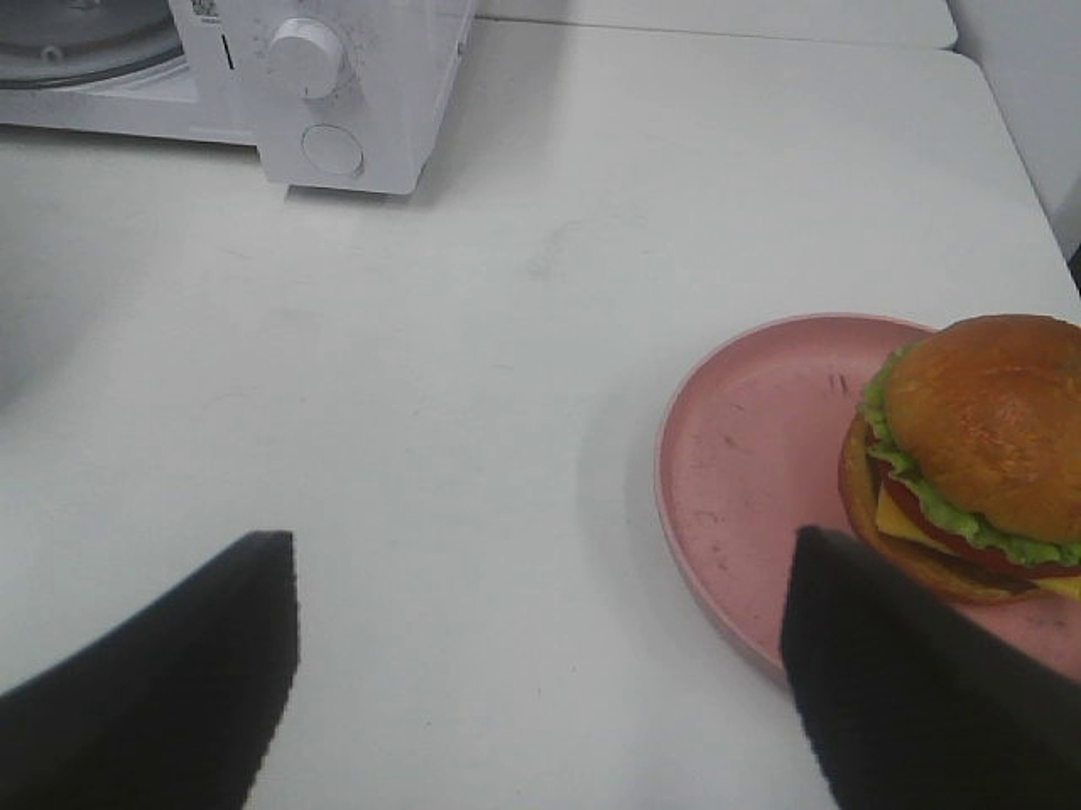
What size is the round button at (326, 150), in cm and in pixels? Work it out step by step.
Real span ≈ 3.5 cm
Edges: (303, 150), (360, 150)
Span in the image = 360 − 303 = 57 px
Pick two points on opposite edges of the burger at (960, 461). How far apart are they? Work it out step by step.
Real span ≈ 12.0 cm
Edges: (960, 321), (960, 599)
Span in the image = 599 − 321 = 278 px
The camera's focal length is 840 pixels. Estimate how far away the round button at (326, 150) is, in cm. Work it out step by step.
Depth = focal length × real span / span in the image = 840 × 3.5 / 57 = 51.6 cm
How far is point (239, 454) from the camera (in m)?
0.420
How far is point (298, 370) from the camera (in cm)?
45.6
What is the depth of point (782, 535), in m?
0.387
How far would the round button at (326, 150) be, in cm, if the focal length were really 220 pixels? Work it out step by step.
Depth = focal length × real span / span in the image = 220 × 3.5 / 57 = 13.5 cm
